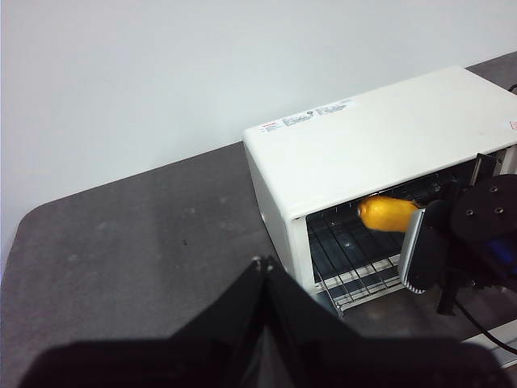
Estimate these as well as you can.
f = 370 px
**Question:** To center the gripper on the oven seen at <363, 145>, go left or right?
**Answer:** Right.

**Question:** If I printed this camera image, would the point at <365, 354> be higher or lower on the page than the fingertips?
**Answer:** Lower.

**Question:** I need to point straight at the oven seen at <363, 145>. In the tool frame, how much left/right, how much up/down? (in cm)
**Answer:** 12.1 cm to the right, 3.1 cm down.

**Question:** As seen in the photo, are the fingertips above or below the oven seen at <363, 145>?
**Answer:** Below.

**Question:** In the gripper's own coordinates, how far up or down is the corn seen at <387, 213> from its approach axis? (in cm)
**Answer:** 8.4 cm down.

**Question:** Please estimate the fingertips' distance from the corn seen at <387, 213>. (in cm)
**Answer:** 29.4 cm.

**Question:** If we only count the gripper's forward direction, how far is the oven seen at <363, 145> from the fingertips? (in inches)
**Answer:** 13.4 in.

